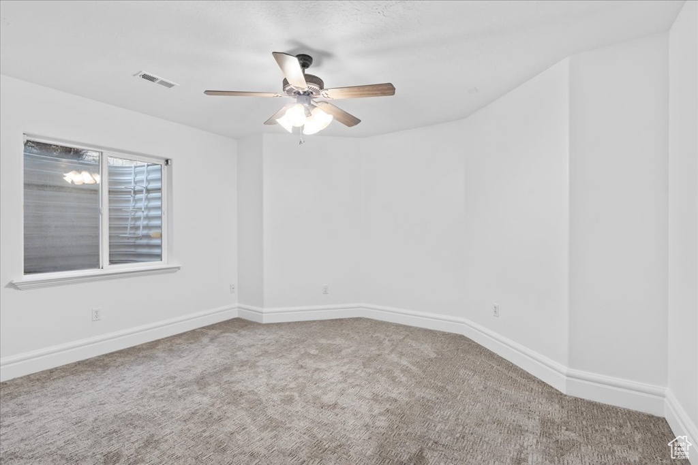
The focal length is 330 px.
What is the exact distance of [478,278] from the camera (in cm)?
352

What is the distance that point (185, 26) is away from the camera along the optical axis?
2010 mm

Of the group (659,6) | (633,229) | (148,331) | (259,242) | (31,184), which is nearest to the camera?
(659,6)

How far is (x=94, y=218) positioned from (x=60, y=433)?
82.9 inches

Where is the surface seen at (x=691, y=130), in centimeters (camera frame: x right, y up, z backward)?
(190, 57, -181)

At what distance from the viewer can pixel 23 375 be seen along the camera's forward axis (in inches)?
107

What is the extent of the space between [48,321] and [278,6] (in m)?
3.25

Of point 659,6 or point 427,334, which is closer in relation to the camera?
point 659,6

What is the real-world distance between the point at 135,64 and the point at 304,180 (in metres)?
2.21

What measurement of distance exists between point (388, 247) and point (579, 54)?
2.69 metres

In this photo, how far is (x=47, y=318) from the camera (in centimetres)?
290

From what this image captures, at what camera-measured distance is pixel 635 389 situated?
2.21m

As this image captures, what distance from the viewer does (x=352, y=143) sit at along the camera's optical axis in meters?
4.43

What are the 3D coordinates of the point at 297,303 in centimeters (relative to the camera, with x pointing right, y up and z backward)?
(-68, -95, -433)

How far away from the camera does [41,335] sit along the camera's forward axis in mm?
2857

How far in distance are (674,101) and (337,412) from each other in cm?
291

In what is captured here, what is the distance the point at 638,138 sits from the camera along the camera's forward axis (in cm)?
218

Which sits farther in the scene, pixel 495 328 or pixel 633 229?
pixel 495 328

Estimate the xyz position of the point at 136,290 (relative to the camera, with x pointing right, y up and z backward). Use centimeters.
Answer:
(-229, -63, -353)

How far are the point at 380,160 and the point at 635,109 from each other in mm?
2608

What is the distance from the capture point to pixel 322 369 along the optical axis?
2850mm

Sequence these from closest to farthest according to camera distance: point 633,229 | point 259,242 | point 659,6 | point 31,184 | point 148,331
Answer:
point 659,6 < point 633,229 < point 31,184 < point 148,331 < point 259,242

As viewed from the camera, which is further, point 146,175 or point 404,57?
point 146,175
